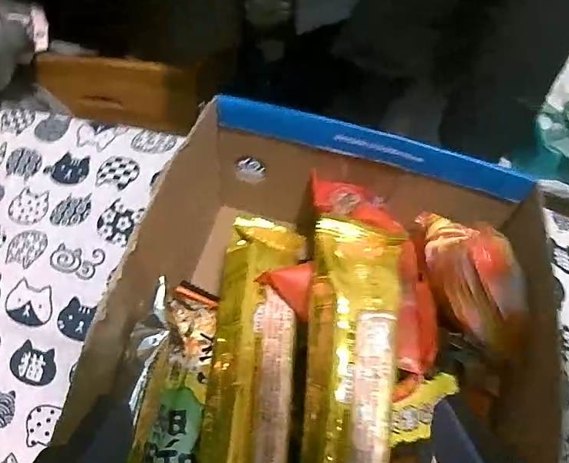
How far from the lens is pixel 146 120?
31.99 inches

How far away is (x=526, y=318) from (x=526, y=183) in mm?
90

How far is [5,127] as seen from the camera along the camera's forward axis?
408 mm

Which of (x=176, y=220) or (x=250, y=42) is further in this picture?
(x=250, y=42)

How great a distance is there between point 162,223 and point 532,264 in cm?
22.2

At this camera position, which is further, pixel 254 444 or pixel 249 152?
pixel 249 152

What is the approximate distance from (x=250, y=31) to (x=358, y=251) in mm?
442

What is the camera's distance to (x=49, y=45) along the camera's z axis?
0.76 meters

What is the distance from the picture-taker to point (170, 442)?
0.21m

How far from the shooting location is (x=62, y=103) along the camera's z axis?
807mm

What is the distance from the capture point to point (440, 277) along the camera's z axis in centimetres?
26.4

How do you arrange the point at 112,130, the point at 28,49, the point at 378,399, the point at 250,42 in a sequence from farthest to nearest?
the point at 28,49 → the point at 250,42 → the point at 112,130 → the point at 378,399

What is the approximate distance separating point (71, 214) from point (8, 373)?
138 mm

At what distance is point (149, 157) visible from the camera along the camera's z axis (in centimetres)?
39.8

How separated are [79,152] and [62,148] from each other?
1.9 centimetres

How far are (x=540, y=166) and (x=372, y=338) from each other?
414 millimetres

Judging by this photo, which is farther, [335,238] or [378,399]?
[335,238]

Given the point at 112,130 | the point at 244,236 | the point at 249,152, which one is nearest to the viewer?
the point at 244,236

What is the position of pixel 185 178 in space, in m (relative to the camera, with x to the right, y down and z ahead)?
(-0.060, -0.033, 0.284)

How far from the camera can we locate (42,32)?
731 millimetres

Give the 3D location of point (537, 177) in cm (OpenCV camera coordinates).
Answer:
(29.9, -7.0, 50.4)

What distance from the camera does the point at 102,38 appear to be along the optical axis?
2.586 ft

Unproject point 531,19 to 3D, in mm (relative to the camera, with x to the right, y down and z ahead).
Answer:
(246, -217, 394)
